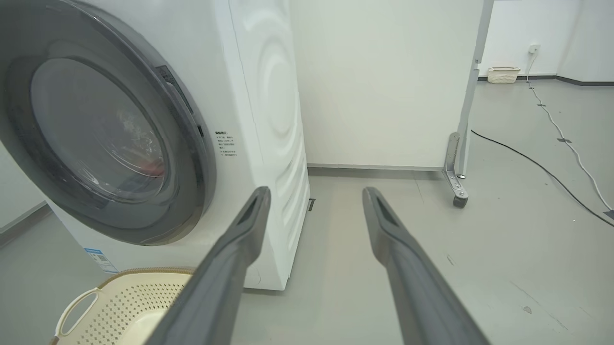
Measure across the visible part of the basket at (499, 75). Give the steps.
True size ≈ 29.0 cm
Endpoints: (488, 75), (517, 75)
Size in the image = 517 − 488 = 29 px
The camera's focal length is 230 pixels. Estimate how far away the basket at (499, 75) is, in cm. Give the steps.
Depth = focal length × true size / size in the image = 230 × 29.0 / 29 = 230.0 cm
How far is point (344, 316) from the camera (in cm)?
54.2
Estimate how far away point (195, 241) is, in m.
0.527
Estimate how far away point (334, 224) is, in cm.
81.4
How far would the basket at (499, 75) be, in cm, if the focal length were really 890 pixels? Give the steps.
Depth = focal length × true size / size in the image = 890 × 29.0 / 29 = 890.0 cm
